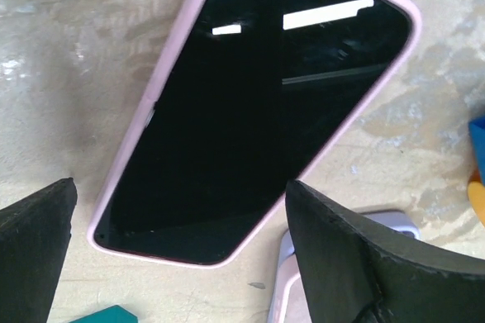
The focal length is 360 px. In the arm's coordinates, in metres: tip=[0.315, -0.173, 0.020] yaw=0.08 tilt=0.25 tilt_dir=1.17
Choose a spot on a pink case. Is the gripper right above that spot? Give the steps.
Pink case: at (120, 166)
Where the gripper would land: (180, 183)
Offset right in the image ≈ -0.024 m
Offset up in the image ≈ 0.011 m
Image right, in the arm's axes = (cos(yaw), sin(yaw)) = (cos(0.08), sin(0.08)) = (0.997, 0.080)
Image up, in the arm's axes = (-sin(yaw), cos(yaw)) = (-0.080, 0.997)
Move = offset right × image right + offset up × image up = -0.024 × (0.997, 0.080) + 0.011 × (-0.080, 0.997) = (-0.025, 0.009) m
New position = tip + move = (0.315, -0.173) + (-0.025, 0.009) = (0.290, -0.164) m
Length of the move = √((-0.025)² + 0.009²) = 0.027 m
Lined up (within 0.02 m)? 0.027 ≥ 0.02, so no
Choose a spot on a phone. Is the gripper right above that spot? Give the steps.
Phone: at (258, 92)
Where the gripper would land: (180, 183)
Offset right in the image ≈ 0.028 m
Offset up in the image ≈ 0.044 m
Image right, in the arm's axes = (cos(yaw), sin(yaw)) = (cos(0.08), sin(0.08)) = (0.997, 0.080)
Image up, in the arm's axes = (-sin(yaw), cos(yaw)) = (-0.080, 0.997)
Move = offset right × image right + offset up × image up = 0.028 × (0.997, 0.080) + 0.044 × (-0.080, 0.997) = (0.024, 0.046) m
New position = tip + move = (0.315, -0.173) + (0.024, 0.046) = (0.339, -0.127) m
Length of the move = √(0.024² + 0.046²) = 0.052 m
Lined up (within 0.02 m)? 0.052 ≥ 0.02, so no
